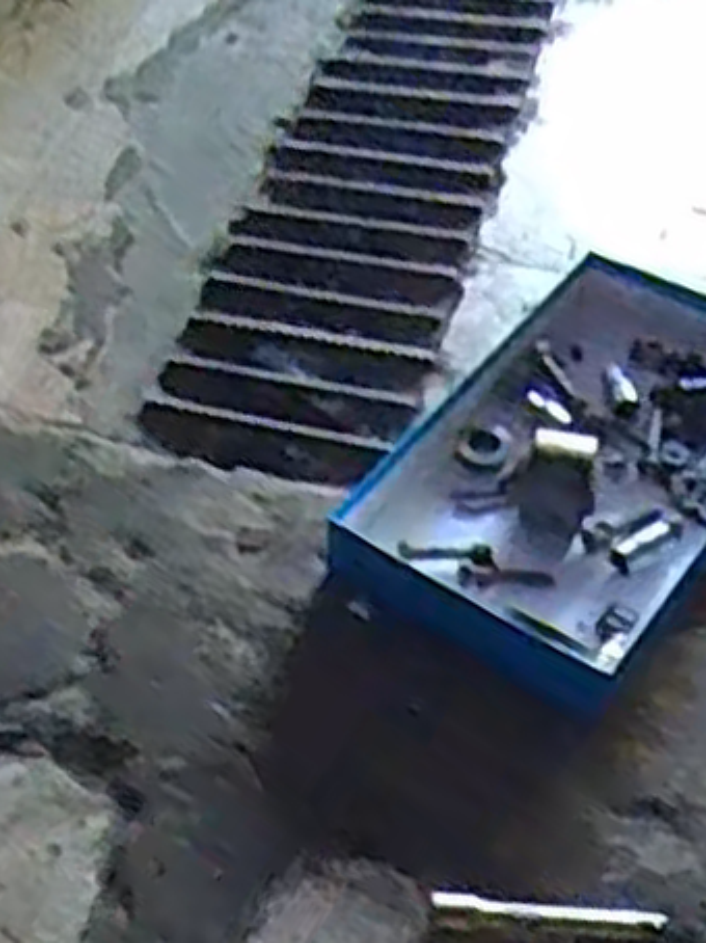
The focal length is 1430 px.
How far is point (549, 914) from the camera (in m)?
0.776
